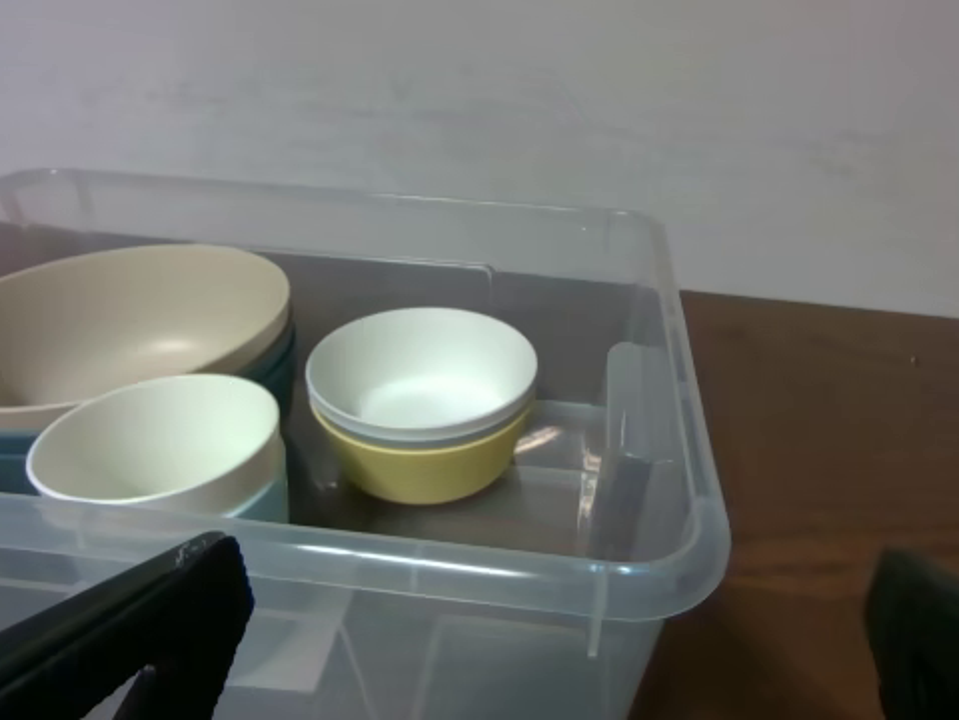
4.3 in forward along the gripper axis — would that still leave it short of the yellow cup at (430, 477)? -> Yep.
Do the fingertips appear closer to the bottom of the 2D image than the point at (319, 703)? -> Nope.
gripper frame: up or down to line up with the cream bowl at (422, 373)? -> down
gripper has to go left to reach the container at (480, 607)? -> Yep.
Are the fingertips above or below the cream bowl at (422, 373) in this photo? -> Below.
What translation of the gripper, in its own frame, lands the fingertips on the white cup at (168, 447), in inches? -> 5.4 to the left / 2.2 down / 5.0 forward
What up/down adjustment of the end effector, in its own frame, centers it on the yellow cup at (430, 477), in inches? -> 4.5 down
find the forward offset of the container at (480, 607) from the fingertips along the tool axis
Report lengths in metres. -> 0.041
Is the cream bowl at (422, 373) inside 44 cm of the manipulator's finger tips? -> Yep.
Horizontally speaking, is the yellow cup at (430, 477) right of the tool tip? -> Nope.
